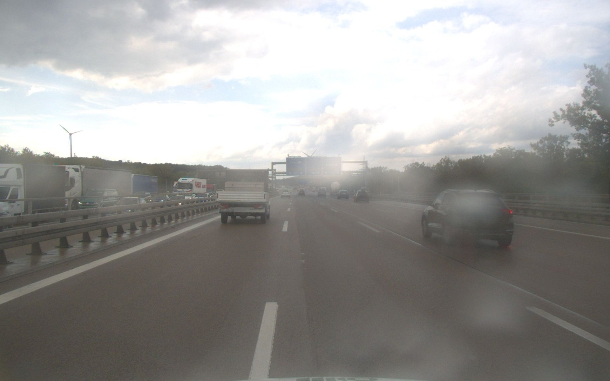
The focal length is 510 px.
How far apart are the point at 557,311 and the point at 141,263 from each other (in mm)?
7518

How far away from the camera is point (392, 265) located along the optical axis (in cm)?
1036

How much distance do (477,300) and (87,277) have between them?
623 centimetres

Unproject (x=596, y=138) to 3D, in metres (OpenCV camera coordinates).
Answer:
(25.24, -4.07, 45.17)

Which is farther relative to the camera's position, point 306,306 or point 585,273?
point 585,273

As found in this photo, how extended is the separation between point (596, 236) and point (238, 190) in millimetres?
13550

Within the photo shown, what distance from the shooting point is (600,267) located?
1021cm

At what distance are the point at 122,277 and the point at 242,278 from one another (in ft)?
6.67

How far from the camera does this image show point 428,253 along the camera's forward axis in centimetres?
1242

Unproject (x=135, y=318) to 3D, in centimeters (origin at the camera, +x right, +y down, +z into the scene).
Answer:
(-204, 146, 599)

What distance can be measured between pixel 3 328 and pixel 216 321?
2242 mm

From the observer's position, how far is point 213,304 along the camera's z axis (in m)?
6.79

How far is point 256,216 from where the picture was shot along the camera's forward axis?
68.6ft

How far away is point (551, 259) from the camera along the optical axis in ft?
38.5

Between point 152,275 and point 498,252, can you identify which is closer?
point 152,275

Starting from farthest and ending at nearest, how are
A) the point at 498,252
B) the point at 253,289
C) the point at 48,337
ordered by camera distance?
the point at 498,252 > the point at 253,289 > the point at 48,337

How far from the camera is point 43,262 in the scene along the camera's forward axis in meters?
9.72

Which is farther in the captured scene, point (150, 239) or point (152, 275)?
point (150, 239)

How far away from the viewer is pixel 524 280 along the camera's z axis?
29.1 ft

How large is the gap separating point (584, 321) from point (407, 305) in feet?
6.96

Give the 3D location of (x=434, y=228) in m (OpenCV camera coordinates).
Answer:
(3.85, 1.20, 15.84)

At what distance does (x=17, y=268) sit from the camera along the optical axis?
890 cm

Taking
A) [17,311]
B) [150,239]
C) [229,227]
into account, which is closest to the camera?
[17,311]
